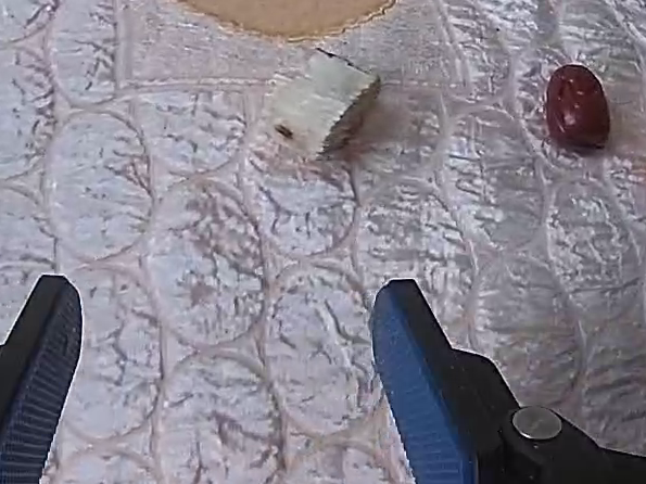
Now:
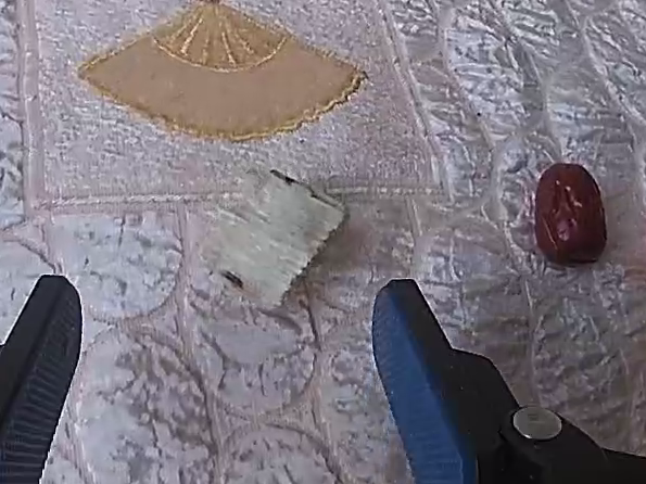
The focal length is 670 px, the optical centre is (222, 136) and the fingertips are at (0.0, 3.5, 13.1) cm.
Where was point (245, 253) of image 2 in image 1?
[294, 107]
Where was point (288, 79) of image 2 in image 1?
out of view
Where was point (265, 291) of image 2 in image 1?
[310, 138]
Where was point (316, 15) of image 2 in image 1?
out of view
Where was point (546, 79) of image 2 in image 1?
[559, 6]
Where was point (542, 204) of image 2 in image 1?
[550, 96]
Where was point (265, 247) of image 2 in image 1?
[310, 101]
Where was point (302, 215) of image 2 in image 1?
[340, 76]
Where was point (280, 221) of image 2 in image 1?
[322, 80]
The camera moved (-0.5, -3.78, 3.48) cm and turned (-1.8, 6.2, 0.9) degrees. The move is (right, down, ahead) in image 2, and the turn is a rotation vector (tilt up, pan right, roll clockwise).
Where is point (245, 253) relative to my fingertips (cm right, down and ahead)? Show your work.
Match in image 1: (294, 107)
Lens distortion: small
With the camera's turn undone = (294, 107) rotated by (1.8, -6.2, -0.9) degrees = (221, 86)
Disparity in y = 86 - 253 = -167 px
Pixels from centre = 86 - 136 = -50 px
Depth = (focal length · move down - pixels from centre · move ahead) / disparity = (670 · (-3.78) - (-50) · 3.48) / (-167) = (-2532.6 - (-174)) / (-167) = -2358.6 / (-167) = 14.1 cm
Right of the camera = (x - centre x) · depth / focal length = (245 - 222) · 14.1 / 670 = 0.5 cm
Down from the camera = (y - centre y) · depth / focal length = (253 - 136) · 14.1 / 670 = 2.5 cm
Offset = (right, down, depth) - fingertips = (0.5, 2.5, 14.1) - (0.0, 3.5, 13.1) = (0.5, -1.0, 1.0) cm
Between the fingers? maybe
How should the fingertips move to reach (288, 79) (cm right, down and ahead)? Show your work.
Match in image 1: out of view, so can't triangulate
Estimated depth ≈ 18.2 cm
Right of the camera = (x - centre x) · depth / focal length = (288 - 222) · 18.2 / 670 = 1.8 cm
Down from the camera = (y - centre y) · depth / focal length = (79 - 136) · 18.2 / 670 = -1.5 cm
Offset = (right, down, depth) - fingertips = (1.8, -1.5, 18.2) - (0.0, 3.5, 13.1) = (1.8, -5.0, 5.1) cm
Between the fingers? no
